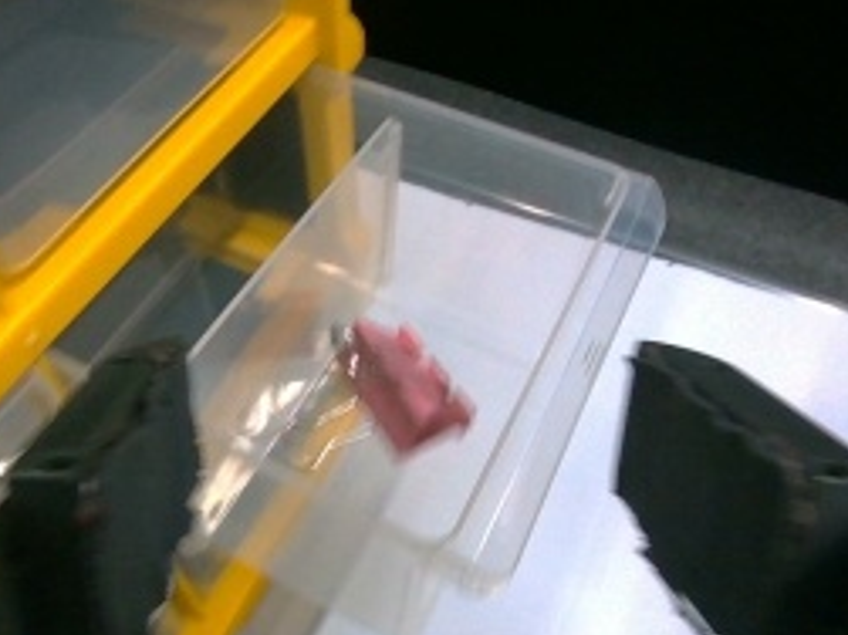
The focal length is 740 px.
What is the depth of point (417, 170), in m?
0.221
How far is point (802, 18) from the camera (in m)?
0.985
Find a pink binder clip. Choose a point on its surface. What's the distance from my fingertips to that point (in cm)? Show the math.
Where the fingertips would meet: at (403, 417), depth ≈ 11.4 cm
Pink binder clip: at (417, 410), depth ≈ 22.8 cm
Forward = object depth - fingertip depth = 22.8 - 11.4 = 11.4 cm
Right of the fingertips ≈ 1.4 cm
Down from the fingertips ≈ 0.5 cm
Distance = √(forward² + right² + down²) = √(11.4² + 1.4² + 0.5²) = 11.5 cm
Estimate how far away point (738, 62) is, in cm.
106.5
